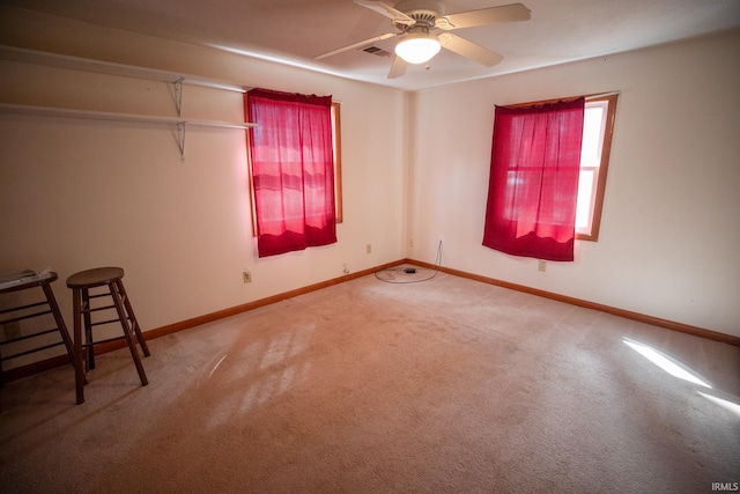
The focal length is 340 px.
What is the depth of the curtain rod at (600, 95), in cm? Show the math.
Edge pixels: (585, 97), (620, 92)
Actual size ≈ 32.6 cm
Apparent size = √((620 - 585)² + (97 - 92)²) = 35 px
Distance = focal length × actual size / apparent size = 340 × 32.6 / 35 = 316.7 cm
